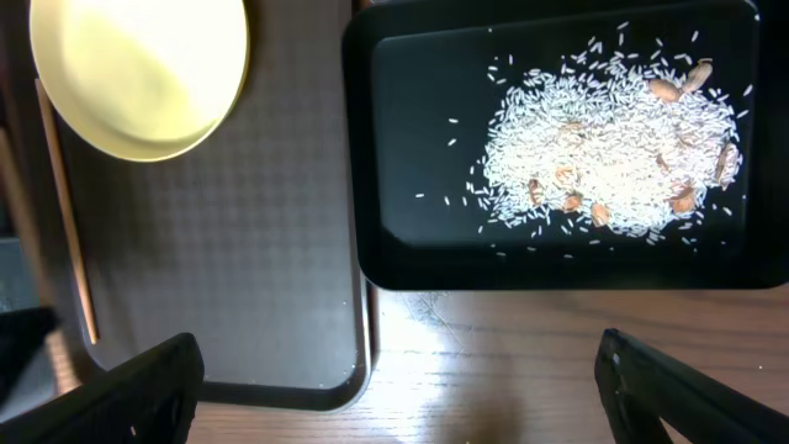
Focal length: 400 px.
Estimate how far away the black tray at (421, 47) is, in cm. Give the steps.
True span ≈ 27.4 cm
Edges: (350, 145), (773, 142)
Span in pixels = √((773 - 350)² + (145 - 142)²) = 423 px
Depth = focal length · true span / span in pixels = 400 · 27.4 / 423 = 25.9 cm
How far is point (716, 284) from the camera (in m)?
0.250
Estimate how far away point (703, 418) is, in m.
0.061
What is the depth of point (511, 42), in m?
0.272
